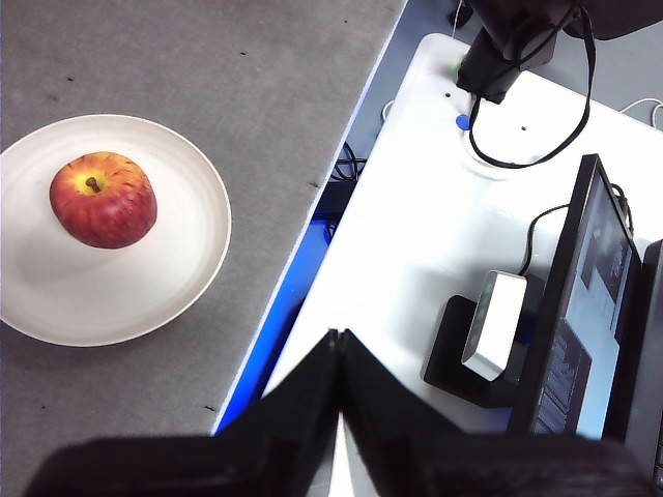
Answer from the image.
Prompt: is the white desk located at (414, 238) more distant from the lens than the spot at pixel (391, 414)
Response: yep

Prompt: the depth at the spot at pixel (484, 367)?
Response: 0.362 m

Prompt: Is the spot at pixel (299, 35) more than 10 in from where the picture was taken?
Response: yep

